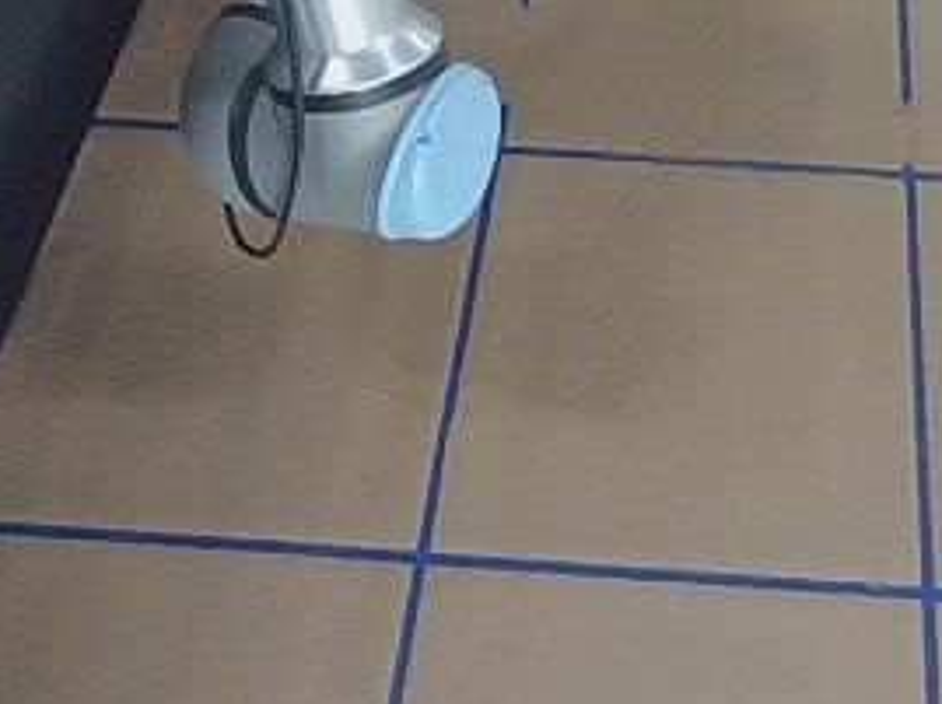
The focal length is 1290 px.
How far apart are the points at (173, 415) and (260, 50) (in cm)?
37.8
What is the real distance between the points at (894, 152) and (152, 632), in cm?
76.7
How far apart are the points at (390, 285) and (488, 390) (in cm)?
14.1
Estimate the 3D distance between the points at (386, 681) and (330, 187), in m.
0.394
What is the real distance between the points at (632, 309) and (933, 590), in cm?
34.5
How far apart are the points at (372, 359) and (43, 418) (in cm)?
27.6
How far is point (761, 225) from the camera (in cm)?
120.0
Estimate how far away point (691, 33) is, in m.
1.340
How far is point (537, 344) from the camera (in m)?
1.128
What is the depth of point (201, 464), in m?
1.066
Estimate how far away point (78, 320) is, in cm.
113.8
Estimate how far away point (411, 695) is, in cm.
96.2
